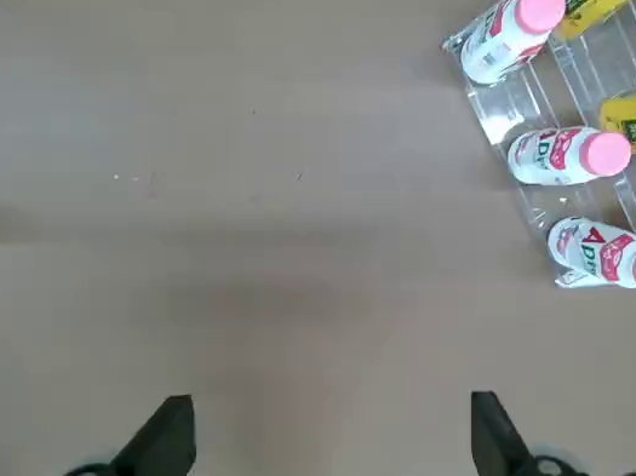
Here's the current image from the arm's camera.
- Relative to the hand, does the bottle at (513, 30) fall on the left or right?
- The bottle at (513, 30)? right.
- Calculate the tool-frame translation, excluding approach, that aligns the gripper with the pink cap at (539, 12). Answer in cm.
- It's 15.8 cm to the right and 21.2 cm up in the gripper's frame.
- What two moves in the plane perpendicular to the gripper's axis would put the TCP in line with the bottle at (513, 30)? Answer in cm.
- In gripper coordinates, pointing the fingers straight at the bottle at (513, 30) calls for a shift of 14.4 cm to the right and 20.5 cm up.
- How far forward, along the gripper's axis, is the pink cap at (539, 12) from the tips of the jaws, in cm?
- Approx. 26.8 cm.
